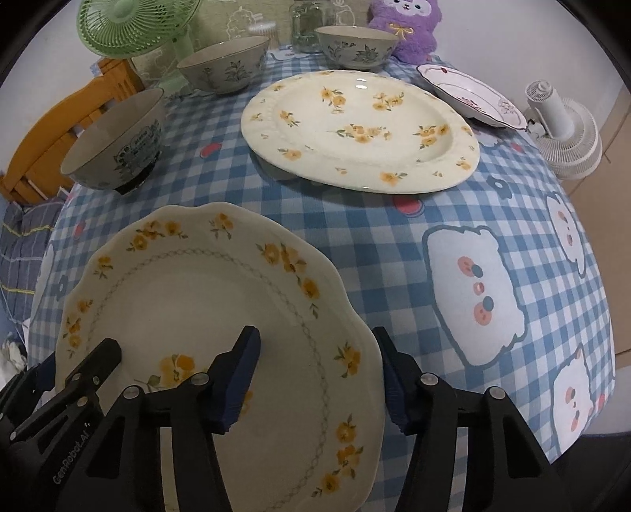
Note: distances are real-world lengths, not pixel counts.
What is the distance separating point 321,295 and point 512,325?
0.14 meters

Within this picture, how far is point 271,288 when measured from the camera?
0.13 metres

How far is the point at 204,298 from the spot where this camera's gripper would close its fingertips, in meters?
0.07

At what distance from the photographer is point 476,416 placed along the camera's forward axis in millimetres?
58

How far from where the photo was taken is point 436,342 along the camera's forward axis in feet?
0.41

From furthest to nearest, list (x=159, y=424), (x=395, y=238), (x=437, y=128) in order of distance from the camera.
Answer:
(x=437, y=128)
(x=395, y=238)
(x=159, y=424)

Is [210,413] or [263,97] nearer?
[210,413]

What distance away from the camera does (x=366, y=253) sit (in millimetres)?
149

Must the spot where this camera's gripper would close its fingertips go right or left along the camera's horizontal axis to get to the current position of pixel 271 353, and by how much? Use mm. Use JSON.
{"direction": "left", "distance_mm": 23}

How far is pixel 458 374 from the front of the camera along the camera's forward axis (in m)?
0.12

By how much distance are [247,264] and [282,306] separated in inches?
1.21

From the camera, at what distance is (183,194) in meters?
0.18

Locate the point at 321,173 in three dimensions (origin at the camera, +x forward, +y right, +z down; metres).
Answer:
(0.133, 0.005, -0.056)

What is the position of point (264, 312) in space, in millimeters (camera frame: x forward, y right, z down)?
(126, -26, 22)

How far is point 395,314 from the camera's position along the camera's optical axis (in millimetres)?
133

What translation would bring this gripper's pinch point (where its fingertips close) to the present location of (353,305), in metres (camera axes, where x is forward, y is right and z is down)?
(0.007, 0.022, -0.017)

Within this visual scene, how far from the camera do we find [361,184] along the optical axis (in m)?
0.13

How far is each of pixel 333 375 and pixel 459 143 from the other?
19.2 centimetres

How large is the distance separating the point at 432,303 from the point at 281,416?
10.7 centimetres

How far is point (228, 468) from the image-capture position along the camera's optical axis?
0.306ft

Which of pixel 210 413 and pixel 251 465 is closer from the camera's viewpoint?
pixel 210 413

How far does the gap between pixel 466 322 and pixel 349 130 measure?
184 mm

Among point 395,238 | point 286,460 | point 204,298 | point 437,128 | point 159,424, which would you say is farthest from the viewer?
point 437,128

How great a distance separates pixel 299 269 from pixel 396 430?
0.10 metres

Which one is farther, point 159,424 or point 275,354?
point 275,354

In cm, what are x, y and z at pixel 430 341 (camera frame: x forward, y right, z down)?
(12.6, 6.8, 4.1)

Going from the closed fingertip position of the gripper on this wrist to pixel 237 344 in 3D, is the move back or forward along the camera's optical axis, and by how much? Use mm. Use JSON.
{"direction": "back", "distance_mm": 31}
